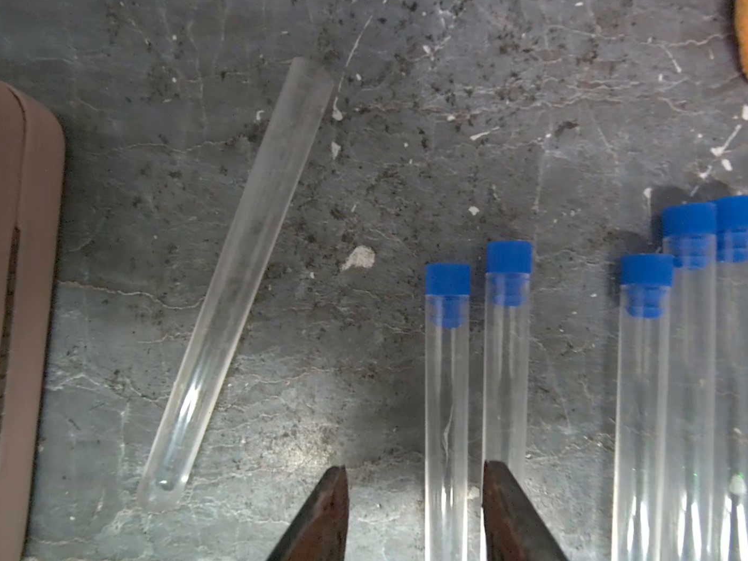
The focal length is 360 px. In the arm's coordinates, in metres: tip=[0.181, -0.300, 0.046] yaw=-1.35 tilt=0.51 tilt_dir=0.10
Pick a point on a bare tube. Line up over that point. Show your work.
Bare tube: at (242, 269)
Spot straight below the gripper: (409, 436)
Offset right in the picture ≈ -0.061 m
Offset up in the picture ≈ 0.059 m
Picture right, in the arm's axes = (cos(yaw), sin(yaw)) = (cos(-1.35), sin(-1.35)) = (0.219, -0.976)
Picture up, in the arm's axes = (-sin(yaw), cos(yaw)) = (0.976, 0.219)
Move = offset right × picture right + offset up × picture up = -0.061 × (0.219, -0.976) + 0.059 × (0.976, 0.219) = (0.044, 0.072) m
Goal = tip + move = (0.181, -0.300) + (0.044, 0.072) = (0.225, -0.228) m
Distance to move = √(0.044² + 0.072²) = 0.084 m
Lined up to begin with (within 0.02 m)? 0.084 ≥ 0.02, so no
